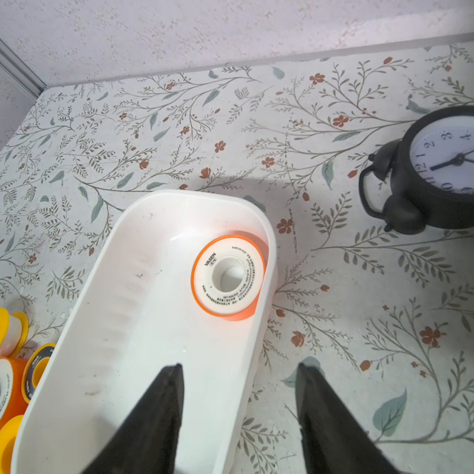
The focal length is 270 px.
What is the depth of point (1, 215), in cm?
45.5
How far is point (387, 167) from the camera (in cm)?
24.5
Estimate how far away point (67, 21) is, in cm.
47.3
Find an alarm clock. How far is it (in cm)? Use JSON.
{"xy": [456, 163], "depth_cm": 21.2}
